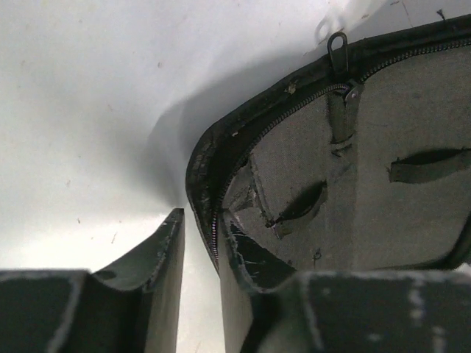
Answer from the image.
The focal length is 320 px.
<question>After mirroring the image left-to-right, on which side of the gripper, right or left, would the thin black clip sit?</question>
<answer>left</answer>
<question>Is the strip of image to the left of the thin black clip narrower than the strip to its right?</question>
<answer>no</answer>
